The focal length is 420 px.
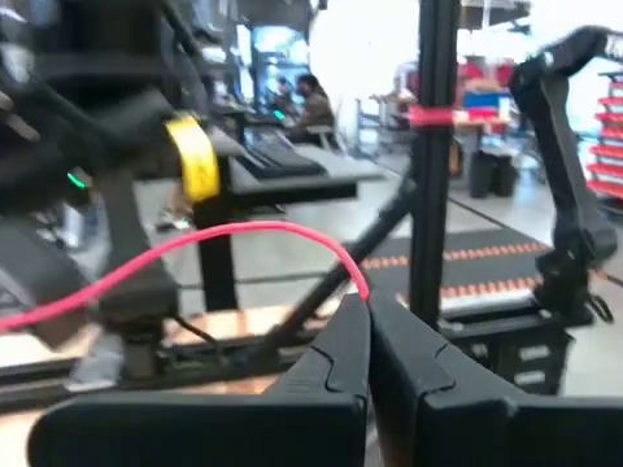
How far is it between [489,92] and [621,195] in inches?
79.28

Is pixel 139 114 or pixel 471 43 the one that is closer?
pixel 139 114

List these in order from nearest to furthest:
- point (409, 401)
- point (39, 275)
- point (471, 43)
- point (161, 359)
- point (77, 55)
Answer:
1. point (409, 401)
2. point (39, 275)
3. point (77, 55)
4. point (161, 359)
5. point (471, 43)

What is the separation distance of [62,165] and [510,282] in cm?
253.3

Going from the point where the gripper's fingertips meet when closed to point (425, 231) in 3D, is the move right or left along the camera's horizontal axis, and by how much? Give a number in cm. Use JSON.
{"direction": "right", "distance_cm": 12.7}

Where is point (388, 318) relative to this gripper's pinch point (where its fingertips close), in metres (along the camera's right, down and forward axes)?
(0.001, -0.003, -0.024)

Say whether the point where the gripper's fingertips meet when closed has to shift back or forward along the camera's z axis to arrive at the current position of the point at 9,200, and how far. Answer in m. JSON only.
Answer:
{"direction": "forward", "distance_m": 0.086}

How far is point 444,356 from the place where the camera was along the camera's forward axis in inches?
2.66

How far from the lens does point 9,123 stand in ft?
0.596

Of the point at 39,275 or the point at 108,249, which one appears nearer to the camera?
the point at 39,275

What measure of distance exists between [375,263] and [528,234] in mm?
1307

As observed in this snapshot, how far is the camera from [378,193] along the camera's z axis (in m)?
4.647

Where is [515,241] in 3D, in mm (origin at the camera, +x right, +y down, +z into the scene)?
(1504, 62, 3016)

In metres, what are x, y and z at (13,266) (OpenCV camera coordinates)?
(-0.111, 0.012, 0.161)

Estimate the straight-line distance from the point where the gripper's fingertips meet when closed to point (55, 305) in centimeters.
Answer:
12.6

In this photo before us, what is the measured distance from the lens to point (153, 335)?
51.4 centimetres

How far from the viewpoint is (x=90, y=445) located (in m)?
0.036

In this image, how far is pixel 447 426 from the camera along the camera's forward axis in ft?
0.171

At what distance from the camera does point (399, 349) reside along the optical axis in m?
0.072

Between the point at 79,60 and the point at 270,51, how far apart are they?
5.145m

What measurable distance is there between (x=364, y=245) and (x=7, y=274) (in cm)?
40.2

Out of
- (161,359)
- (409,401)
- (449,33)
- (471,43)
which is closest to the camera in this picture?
(409,401)

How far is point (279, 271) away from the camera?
2.729 m

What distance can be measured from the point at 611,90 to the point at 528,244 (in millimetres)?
1562

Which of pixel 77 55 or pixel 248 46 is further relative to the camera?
pixel 248 46

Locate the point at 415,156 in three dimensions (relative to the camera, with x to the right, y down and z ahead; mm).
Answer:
(125, -92, 497)

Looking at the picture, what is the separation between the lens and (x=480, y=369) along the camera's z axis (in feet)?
0.208
